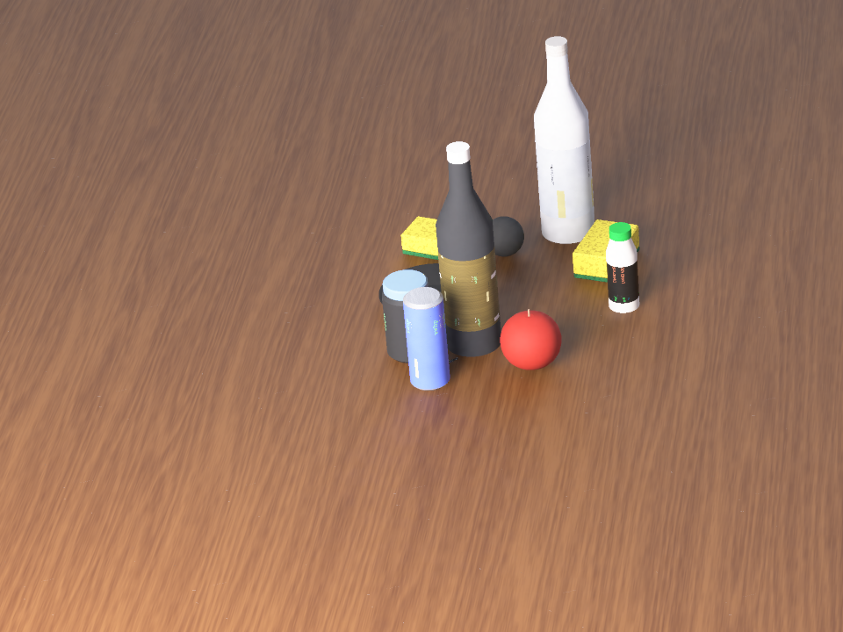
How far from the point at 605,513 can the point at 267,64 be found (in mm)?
1374

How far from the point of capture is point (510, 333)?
4.729 metres

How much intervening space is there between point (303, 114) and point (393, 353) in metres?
0.743

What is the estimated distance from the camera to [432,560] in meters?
4.408

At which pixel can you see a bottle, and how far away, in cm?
(622, 269), 483.5 cm

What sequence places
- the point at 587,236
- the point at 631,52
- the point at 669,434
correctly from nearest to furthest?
the point at 669,434 < the point at 587,236 < the point at 631,52

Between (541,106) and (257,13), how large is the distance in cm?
91.4

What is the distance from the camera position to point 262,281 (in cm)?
501.8

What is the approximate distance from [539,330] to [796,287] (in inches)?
15.80

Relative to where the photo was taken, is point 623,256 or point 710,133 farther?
point 710,133

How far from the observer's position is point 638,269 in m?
4.965

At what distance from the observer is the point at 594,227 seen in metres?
4.994

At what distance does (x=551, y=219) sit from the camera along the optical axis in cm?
503.1

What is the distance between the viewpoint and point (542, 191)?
502.0cm

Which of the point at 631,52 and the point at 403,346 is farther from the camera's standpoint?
the point at 631,52

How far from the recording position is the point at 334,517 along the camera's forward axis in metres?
4.504

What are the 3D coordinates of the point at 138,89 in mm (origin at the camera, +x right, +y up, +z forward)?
(-440, 352, 5548)

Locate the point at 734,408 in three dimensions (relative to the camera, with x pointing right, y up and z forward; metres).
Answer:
(0.407, -0.120, 4.647)
